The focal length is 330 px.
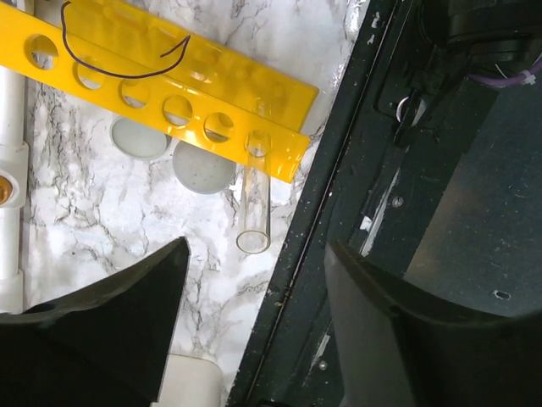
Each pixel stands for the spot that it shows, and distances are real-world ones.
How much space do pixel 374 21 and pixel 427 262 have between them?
268mm

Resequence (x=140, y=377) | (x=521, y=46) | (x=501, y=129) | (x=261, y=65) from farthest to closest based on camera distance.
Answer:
(x=501, y=129) > (x=261, y=65) > (x=521, y=46) > (x=140, y=377)

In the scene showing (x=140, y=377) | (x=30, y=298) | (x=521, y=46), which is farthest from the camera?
(x=30, y=298)

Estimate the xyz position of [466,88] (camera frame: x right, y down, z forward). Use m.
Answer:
(0.191, -0.118, 0.325)

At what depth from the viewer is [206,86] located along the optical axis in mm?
302

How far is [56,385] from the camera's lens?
60 millimetres

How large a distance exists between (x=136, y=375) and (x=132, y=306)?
2.0 cm

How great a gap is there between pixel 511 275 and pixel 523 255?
0.091 ft

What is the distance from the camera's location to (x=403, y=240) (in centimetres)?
38.1

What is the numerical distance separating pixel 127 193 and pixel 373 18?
0.981 feet

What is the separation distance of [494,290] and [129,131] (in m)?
0.461

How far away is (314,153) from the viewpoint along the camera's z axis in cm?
34.5

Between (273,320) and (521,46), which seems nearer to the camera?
(521,46)

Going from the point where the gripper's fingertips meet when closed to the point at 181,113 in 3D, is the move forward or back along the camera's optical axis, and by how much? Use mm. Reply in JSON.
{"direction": "forward", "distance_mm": 93}

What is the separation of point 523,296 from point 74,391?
503 mm

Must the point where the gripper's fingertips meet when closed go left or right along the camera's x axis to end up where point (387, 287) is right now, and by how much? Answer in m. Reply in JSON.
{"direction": "right", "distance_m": 0.037}

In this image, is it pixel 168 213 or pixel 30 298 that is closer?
pixel 168 213

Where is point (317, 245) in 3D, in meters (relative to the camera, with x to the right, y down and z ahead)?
(0.051, 0.044, 0.382)

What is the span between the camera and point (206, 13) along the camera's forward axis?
296 mm

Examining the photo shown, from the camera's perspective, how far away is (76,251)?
1.222ft

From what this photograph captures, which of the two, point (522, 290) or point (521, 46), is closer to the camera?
point (521, 46)

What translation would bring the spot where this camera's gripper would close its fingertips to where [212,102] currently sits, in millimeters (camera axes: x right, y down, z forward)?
(-37, -94, 87)

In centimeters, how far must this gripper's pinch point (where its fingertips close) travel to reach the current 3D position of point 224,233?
22.8

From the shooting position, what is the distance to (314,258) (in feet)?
1.273

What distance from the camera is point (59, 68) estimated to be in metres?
0.224

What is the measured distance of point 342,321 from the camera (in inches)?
4.61

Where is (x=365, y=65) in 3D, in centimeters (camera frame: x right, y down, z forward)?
(8.9, -13.6, 31.8)
